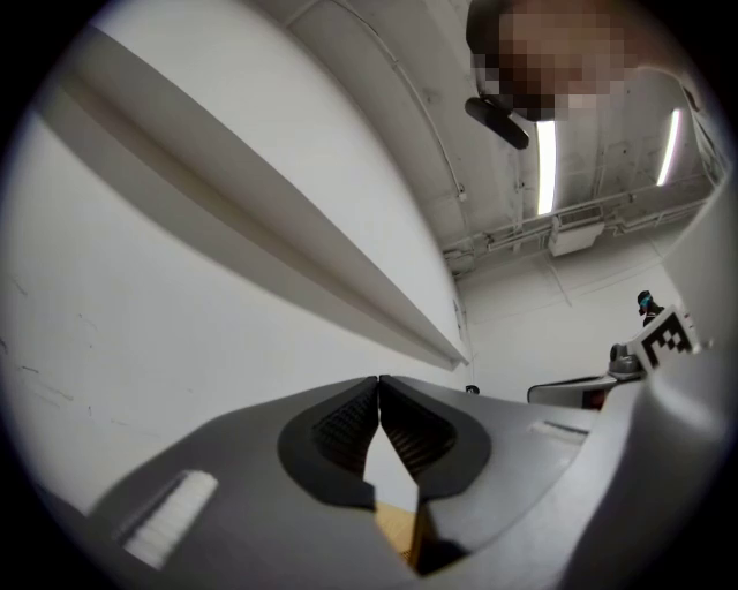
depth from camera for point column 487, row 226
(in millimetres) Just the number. 2294
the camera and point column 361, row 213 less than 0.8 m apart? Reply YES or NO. YES
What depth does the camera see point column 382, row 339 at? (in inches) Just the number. 30.4
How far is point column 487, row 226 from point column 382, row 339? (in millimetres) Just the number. 2616
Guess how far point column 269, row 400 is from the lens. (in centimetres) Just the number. 31.0
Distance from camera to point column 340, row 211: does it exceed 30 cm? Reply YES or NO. YES
